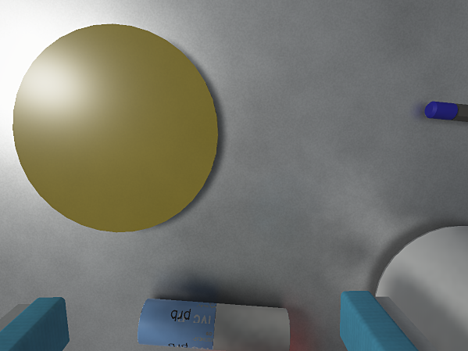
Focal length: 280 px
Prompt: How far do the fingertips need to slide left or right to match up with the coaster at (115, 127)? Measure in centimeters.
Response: My estimate is 4.2 centimetres left.

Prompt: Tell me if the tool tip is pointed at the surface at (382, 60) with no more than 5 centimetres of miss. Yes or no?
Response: No

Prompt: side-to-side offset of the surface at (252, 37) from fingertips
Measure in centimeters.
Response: 1.8 centimetres right or so.

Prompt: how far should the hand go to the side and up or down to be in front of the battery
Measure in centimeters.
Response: It needs 0.1 centimetres right and 2.6 centimetres down.

